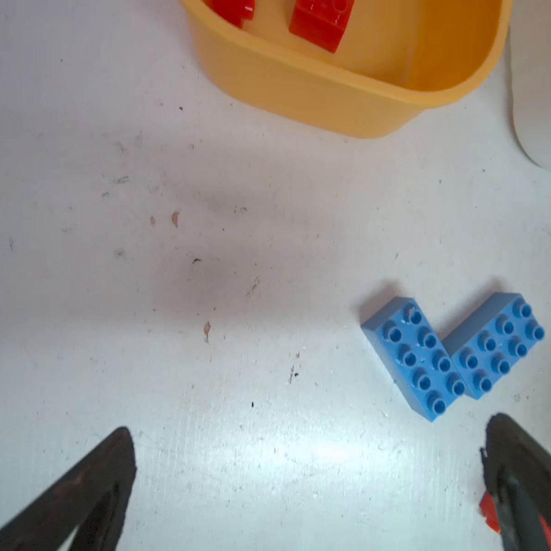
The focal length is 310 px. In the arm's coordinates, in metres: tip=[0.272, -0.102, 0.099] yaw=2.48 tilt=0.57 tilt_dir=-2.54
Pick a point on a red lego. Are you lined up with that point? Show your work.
Red lego: at (319, 24)
Spot straight below the gripper: (250, 374)
Offset right in the image ≈ 0.038 m
Offset up in the image ≈ 0.193 m
Image right, in the arm's axes = (cos(yaw), sin(yaw)) = (cos(2.48), sin(2.48)) = (-0.789, 0.614)
Image up, in the arm's axes = (-sin(yaw), cos(yaw)) = (-0.614, -0.789)
Move = offset right * image right + offset up * image up = 0.038 * (-0.789, 0.614) + 0.193 * (-0.614, -0.789) = (-0.148, -0.129) m
New position = tip + move = (0.272, -0.102) + (-0.148, -0.129) = (0.124, -0.231) m
Length of the move = sqrt((-0.148)^2 + (-0.129)^2) = 0.196 m
Lined up (within 0.02 m)? 0.196 >= 0.02, so no
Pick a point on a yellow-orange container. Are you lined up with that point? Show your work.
Yellow-orange container: at (420, 50)
Spot straight below the gripper: (250, 374)
Offset right in the image ≈ 0.110 m
Offset up in the image ≈ 0.193 m
Image right, in the arm's axes = (cos(yaw), sin(yaw)) = (cos(2.48), sin(2.48)) = (-0.789, 0.614)
Image up, in the arm's axes = (-sin(yaw), cos(yaw)) = (-0.614, -0.789)
Move = offset right * image right + offset up * image up = 0.110 * (-0.789, 0.614) + 0.193 * (-0.614, -0.789) = (-0.205, -0.085) m
New position = tip + move = (0.272, -0.102) + (-0.205, -0.085) = (0.067, -0.187) m
Length of the move = sqrt((-0.205)^2 + (-0.085)^2) = 0.222 m
Lined up (within 0.02 m)? 0.222 >= 0.02, so no
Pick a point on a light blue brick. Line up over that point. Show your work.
Light blue brick: at (493, 339)
Spot straight below the gripper: (250, 374)
Offset right in the image ≈ 0.147 m
Offset up in the image ≈ 0.018 m
Image right, in the arm's axes = (cos(yaw), sin(yaw)) = (cos(2.48), sin(2.48)) = (-0.789, 0.614)
Image up, in the arm's axes = (-sin(yaw), cos(yaw)) = (-0.614, -0.789)
Move = offset right * image right + offset up * image up = 0.147 * (-0.789, 0.614) + 0.018 * (-0.614, -0.789) = (-0.127, 0.076) m
New position = tip + move = (0.272, -0.102) + (-0.127, 0.076) = (0.145, -0.026) m
Length of the move = sqrt((-0.127)^2 + 0.076^2) = 0.148 m
Lined up before the move (within 0.02 m)? 0.148 >= 0.02, so no
